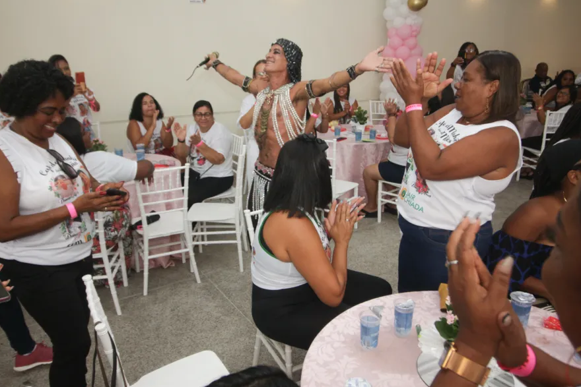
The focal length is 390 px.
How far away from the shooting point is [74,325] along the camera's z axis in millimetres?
1508

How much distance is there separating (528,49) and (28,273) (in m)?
10.4

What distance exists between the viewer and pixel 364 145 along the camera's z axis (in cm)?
425

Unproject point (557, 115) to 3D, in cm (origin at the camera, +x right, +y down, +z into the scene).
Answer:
(360, -106, 523)

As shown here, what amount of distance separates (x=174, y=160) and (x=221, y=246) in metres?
0.92

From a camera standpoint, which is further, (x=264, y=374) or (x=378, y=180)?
(x=378, y=180)

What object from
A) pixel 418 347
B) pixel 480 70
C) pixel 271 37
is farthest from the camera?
pixel 271 37

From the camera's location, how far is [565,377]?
858 millimetres

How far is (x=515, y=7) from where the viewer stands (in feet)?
27.4

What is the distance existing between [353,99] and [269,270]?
225 inches

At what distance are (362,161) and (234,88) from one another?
245 cm

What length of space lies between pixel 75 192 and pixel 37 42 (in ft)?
12.8

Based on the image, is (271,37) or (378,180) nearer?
(378,180)

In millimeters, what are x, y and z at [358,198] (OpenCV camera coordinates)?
(293, 23, 1685)

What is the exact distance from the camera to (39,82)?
1.41 meters

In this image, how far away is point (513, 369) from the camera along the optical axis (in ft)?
2.73

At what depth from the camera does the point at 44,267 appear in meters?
1.49

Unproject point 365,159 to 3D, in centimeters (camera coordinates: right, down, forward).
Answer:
(83, -38, 431)

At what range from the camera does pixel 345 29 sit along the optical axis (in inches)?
253

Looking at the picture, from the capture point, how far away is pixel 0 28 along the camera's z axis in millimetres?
4269

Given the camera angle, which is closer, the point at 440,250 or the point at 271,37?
the point at 440,250

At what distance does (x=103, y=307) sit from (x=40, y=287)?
136cm

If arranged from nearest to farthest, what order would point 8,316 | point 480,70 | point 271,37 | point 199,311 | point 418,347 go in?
point 418,347 → point 480,70 → point 8,316 → point 199,311 → point 271,37
